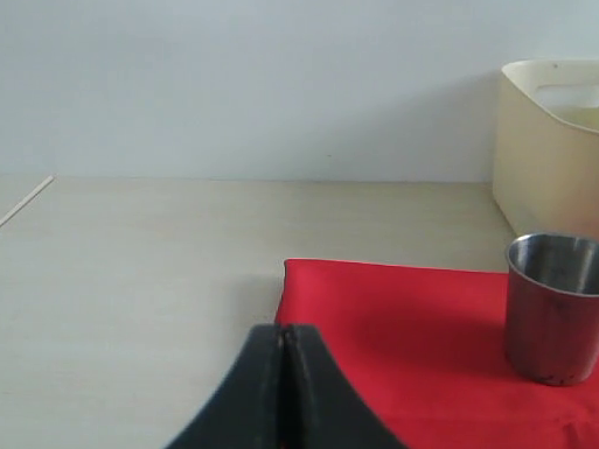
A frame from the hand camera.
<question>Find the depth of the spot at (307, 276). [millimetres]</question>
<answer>498 mm</answer>
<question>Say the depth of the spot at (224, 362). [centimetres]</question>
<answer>41.4 cm</answer>
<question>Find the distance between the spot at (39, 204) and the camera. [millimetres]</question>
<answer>658 mm</answer>
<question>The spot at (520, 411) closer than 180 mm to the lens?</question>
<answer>no</answer>
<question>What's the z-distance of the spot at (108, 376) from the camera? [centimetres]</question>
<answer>41.2 cm</answer>
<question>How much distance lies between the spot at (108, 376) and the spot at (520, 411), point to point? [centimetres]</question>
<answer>27.9 cm</answer>
